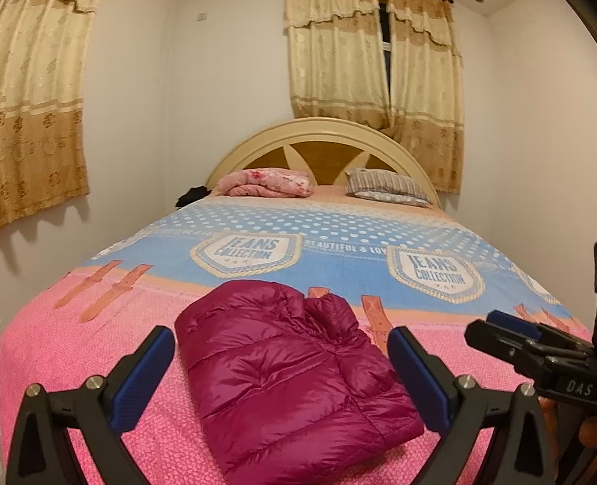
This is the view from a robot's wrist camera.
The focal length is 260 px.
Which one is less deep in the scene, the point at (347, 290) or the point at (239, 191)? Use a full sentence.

The nearer to the camera, of the point at (347, 290) and the point at (239, 191), is the point at (347, 290).

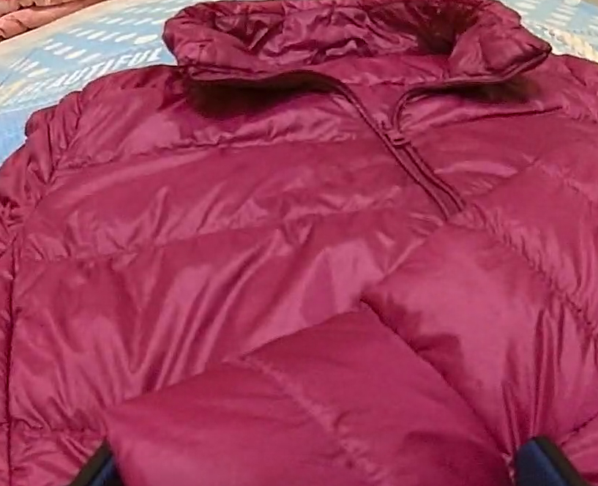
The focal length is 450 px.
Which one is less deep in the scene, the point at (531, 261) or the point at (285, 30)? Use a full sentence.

The nearer to the camera, of the point at (531, 261) and the point at (285, 30), is the point at (531, 261).

